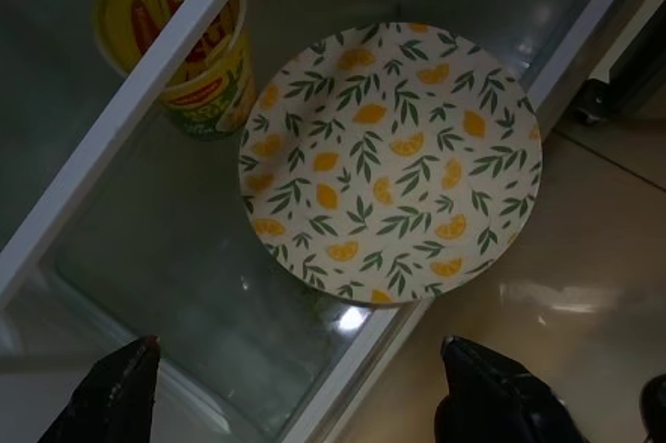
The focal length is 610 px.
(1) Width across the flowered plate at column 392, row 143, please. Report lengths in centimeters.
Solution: 13.2 cm wide.
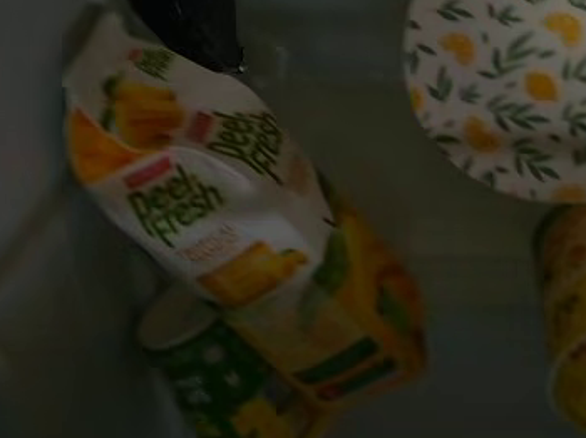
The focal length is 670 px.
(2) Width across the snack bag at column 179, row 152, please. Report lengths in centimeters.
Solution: 5.4 cm wide.
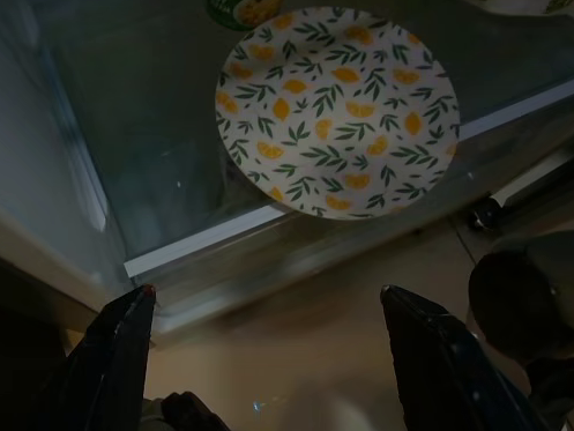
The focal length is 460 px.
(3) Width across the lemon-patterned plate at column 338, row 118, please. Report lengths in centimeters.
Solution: 13.0 cm wide.
